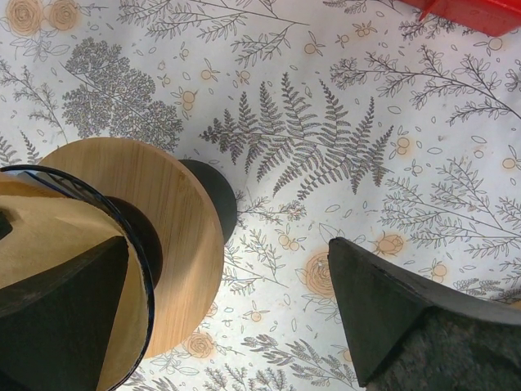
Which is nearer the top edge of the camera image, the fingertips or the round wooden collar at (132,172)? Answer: The round wooden collar at (132,172) is closer to the top edge than the fingertips.
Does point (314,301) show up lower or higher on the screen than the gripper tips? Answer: In the camera image, point (314,301) appears lower than the gripper tips.
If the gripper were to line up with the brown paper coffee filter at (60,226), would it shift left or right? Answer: That's left.
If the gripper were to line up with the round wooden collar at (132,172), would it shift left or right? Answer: That's left.
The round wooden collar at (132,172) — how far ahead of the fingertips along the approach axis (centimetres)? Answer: 4.0 cm ahead.
